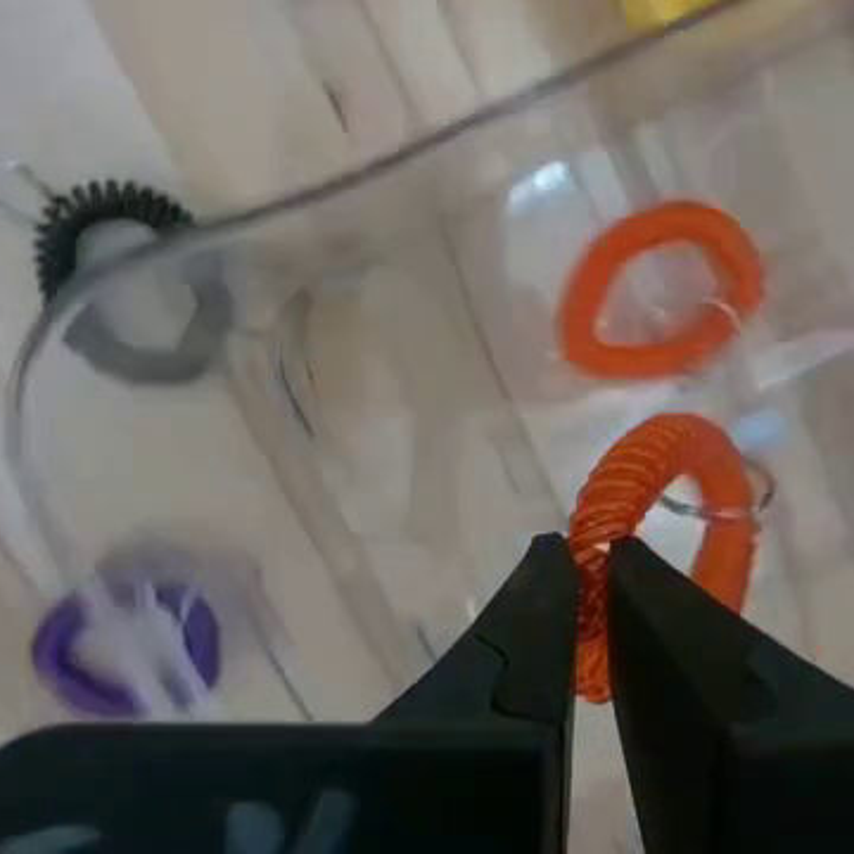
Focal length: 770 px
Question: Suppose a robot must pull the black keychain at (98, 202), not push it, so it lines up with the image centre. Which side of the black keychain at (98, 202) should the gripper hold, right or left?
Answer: right

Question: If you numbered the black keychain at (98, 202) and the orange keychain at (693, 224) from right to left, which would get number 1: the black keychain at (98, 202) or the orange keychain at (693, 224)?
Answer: the orange keychain

